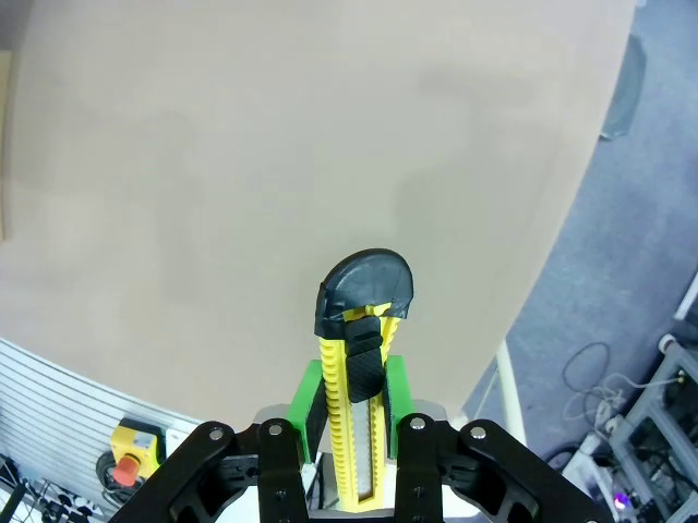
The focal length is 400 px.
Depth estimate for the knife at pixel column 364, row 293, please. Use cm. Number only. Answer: 12.2
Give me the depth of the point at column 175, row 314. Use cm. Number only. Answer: 30.4
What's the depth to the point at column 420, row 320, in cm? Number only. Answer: 30.7
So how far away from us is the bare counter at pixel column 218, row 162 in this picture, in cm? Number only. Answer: 25.4
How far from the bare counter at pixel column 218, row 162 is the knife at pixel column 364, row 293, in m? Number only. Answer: 0.181
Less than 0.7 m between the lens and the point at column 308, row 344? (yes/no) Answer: Yes
